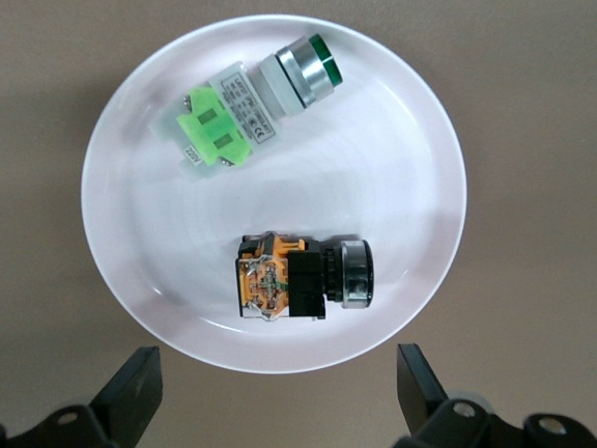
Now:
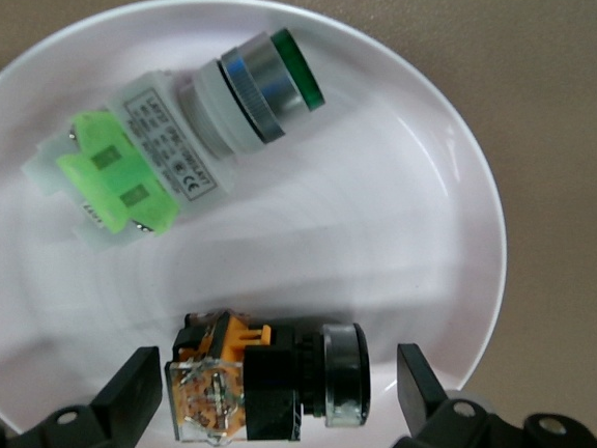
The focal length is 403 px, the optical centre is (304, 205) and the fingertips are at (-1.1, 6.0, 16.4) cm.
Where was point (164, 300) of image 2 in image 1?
[228, 224]
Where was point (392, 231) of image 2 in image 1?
[388, 175]
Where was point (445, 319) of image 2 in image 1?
[424, 240]
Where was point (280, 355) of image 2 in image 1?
[312, 255]
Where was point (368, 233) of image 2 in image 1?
[372, 177]
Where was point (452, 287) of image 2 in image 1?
[429, 218]
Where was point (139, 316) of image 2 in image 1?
[209, 237]
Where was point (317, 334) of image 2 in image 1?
[336, 247]
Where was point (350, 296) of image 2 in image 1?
[359, 222]
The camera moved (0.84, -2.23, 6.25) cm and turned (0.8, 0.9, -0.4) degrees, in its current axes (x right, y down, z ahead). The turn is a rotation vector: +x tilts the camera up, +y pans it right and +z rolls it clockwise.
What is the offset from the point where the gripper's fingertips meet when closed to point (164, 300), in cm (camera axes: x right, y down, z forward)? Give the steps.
Match in image 1: (228, 224)
Lens distortion: small
Corrected for the turn = (228, 224) rotated by (-0.8, -0.9, 0.4) degrees = (221, 229)
Disparity in y = 229 - 300 = -71 px
Pixels from centre = 229 - 205 = 24 px
Depth = (focal length · move down - pixels from centre · move ahead) / disparity = (403 · (-2.23) - 24 · 6.25) / (-71) = (-898.69 - 150) / (-71) = -1048.69 / (-71) = 14.8 cm
Right of the camera = (x - centre x) · depth / focal length = (164 - 304) · 14.8 / 403 = -5.1 cm
Down from the camera = (y - centre y) · depth / focal length = (300 - 205) · 14.8 / 403 = 3.5 cm
Offset = (right, down, depth) - fingertips = (-5.1, 3.5, 14.8) - (-1.1, 6.0, 16.4) = (-4.0, -2.5, -1.6) cm
Would closing now pinch that exact spot? no
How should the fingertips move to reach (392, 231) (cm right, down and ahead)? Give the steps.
Match in image 1: (388, 175)
Lens distortion: small
Corrected for the turn = (388, 175) rotated by (-0.8, -0.9, 0.4) degrees = (382, 181)
Disparity in y = 181 - 231 = -50 px
Pixels from centre = 181 - 205 = -24 px
Depth = (focal length · move down - pixels from centre · move ahead) / disparity = (403 · (-2.23) - (-24) · 6.25) / (-50) = (-898.69 - (-150)) / (-50) = -748.69 / (-50) = 15.0 cm
Right of the camera = (x - centre x) · depth / focal length = (392 - 304) · 15.0 / 403 = 3.3 cm
Down from the camera = (y - centre y) · depth / focal length = (231 - 205) · 15.0 / 403 = 1.0 cm
Offset = (right, down, depth) - fingertips = (3.3, 1.0, 15.0) - (-1.1, 6.0, 16.4) = (4.4, -5.0, -1.4) cm
Would closing now pinch that exact spot? no
